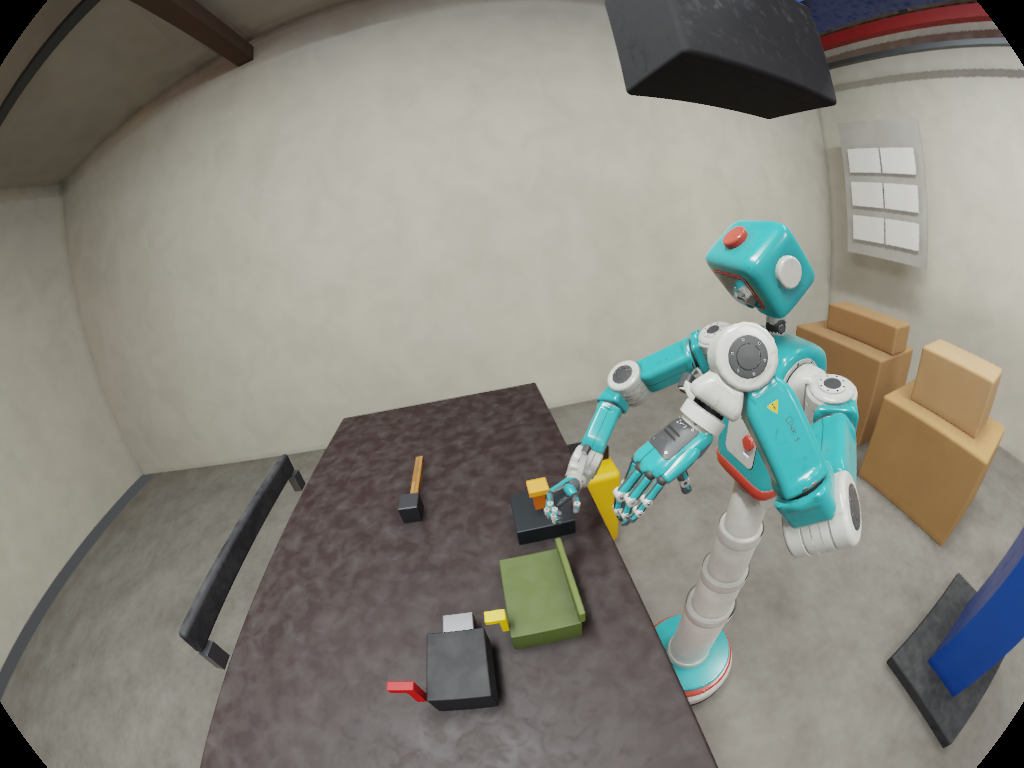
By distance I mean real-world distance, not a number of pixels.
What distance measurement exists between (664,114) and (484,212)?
183.9cm

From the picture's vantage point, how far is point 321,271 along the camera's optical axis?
2.510 meters

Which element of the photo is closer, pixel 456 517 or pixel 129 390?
pixel 456 517

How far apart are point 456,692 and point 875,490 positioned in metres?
2.644

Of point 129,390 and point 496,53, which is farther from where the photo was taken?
point 129,390

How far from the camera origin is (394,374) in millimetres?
2921

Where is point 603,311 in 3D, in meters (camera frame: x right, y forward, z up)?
(0.770, 2.952, 0.610)

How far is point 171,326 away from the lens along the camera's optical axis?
2.391m

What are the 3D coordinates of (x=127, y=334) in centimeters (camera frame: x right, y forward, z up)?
(-411.3, 228.6, 52.9)

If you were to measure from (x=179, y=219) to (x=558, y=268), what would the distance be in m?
3.490

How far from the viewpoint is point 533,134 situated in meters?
2.328

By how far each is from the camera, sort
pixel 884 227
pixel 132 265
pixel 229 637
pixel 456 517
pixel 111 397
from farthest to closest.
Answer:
pixel 111 397
pixel 132 265
pixel 884 227
pixel 229 637
pixel 456 517

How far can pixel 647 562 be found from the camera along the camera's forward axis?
5.157 ft

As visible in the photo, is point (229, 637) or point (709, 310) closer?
point (229, 637)

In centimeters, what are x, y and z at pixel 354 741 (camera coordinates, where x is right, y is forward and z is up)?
(-25.5, 34.2, -57.9)

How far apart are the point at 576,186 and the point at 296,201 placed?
2219 mm

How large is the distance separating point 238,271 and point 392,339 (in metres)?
1.544

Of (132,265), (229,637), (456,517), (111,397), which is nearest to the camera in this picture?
(456,517)

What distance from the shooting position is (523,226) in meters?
2.608

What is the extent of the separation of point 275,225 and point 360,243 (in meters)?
0.785

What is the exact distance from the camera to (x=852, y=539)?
21.1 centimetres

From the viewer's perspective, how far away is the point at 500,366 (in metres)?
3.020

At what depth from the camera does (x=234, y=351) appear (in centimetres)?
261.3
